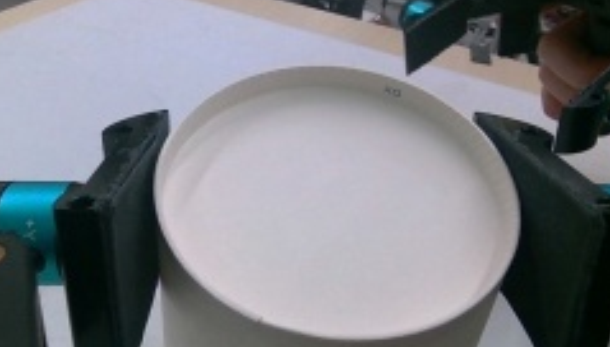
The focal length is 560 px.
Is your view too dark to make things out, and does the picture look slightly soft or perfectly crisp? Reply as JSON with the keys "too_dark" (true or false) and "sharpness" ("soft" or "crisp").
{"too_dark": false, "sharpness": "soft"}

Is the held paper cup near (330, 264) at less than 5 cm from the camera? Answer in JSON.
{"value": false}

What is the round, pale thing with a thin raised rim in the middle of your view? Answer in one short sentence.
It looks like a white paper cup or tub, seen from above at an angle.

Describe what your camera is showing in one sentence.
A round white container sits between two black gripper jaws over a white surface, with more black gripper parts and what looks like part of a hand at the upper right.

